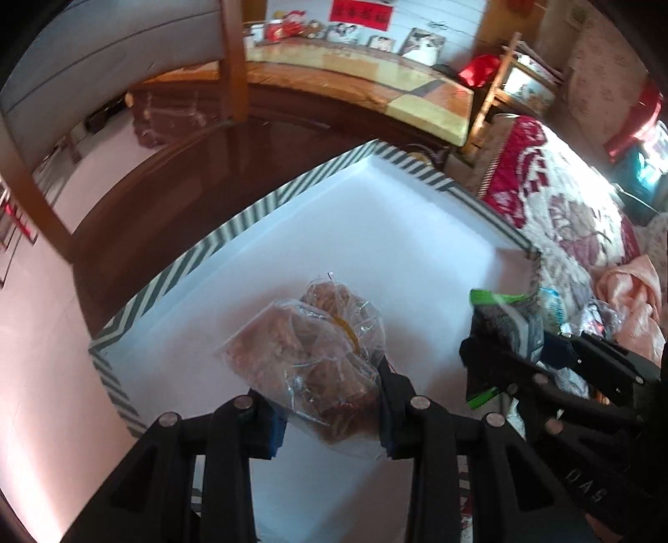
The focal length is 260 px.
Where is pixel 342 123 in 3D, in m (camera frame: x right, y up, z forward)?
(0.027, 0.375, 0.502)

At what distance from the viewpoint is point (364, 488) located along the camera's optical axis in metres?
0.119

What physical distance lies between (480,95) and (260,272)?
149.5cm

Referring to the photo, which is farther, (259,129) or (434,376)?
(259,129)

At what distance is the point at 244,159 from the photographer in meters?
0.267

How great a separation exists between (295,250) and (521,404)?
181 mm

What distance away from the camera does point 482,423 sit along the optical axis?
6.4cm

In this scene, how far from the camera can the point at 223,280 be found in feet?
0.583

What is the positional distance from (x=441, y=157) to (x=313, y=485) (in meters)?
0.589

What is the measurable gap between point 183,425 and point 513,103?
158.2 centimetres

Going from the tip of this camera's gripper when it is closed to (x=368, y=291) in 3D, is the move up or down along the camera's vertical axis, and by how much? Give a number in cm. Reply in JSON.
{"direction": "up", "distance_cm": 3.2}

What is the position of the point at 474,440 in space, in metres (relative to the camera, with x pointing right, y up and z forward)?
(0.046, -0.049, 0.061)

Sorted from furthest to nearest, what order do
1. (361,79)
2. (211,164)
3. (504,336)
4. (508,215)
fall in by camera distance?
1. (361,79)
2. (508,215)
3. (211,164)
4. (504,336)

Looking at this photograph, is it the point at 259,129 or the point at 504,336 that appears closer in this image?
the point at 504,336

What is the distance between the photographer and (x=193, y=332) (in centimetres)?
15.4

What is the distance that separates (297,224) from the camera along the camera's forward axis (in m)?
0.214

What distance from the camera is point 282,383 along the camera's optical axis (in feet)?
0.253

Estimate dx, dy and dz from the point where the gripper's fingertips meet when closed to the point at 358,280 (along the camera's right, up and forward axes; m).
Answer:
(0.021, 0.040, 0.064)

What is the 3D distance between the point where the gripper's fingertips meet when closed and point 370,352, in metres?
0.032

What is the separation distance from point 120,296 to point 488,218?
1.178 feet

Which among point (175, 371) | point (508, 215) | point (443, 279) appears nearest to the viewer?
point (175, 371)

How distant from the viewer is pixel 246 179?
0.247 m

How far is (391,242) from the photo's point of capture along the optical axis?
0.715ft

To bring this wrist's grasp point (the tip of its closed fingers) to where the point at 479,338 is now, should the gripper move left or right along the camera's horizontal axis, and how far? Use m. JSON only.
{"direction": "right", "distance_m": 0.075}

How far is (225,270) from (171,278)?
0.145 feet

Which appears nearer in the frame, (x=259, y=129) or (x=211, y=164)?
(x=211, y=164)

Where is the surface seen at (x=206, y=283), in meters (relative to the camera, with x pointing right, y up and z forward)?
(-0.092, 0.003, 0.174)
